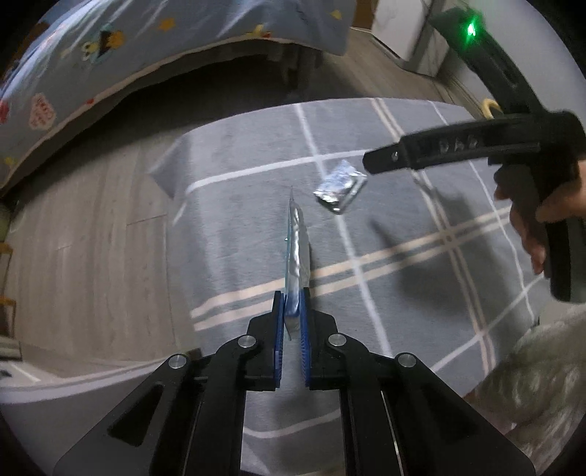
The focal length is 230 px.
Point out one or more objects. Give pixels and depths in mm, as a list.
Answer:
- wrapper [340,186]: 222 mm
- rug [366,293]: 189 mm
- blister pack [296,256]: 126 mm

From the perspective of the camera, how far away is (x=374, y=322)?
18.0 centimetres

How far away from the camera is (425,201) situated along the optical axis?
224 mm

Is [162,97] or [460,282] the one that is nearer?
[460,282]

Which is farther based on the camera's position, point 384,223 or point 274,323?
point 384,223

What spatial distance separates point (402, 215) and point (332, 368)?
19.4cm

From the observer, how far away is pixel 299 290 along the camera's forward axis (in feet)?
0.391

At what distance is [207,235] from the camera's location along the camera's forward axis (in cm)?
19.6

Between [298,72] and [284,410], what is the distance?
715mm

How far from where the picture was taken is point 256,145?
0.765 ft

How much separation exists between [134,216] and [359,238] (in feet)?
1.670

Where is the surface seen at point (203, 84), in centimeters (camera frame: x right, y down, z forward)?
(-32.0, -55.8, 60.9)

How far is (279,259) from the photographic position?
0.194m

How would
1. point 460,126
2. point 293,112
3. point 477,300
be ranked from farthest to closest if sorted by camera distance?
point 293,112 > point 477,300 > point 460,126

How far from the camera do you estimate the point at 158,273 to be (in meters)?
0.409

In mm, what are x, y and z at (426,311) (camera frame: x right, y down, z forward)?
(129, 68, 184)

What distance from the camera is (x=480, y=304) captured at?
18.6 centimetres

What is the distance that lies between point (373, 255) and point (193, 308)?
0.569ft
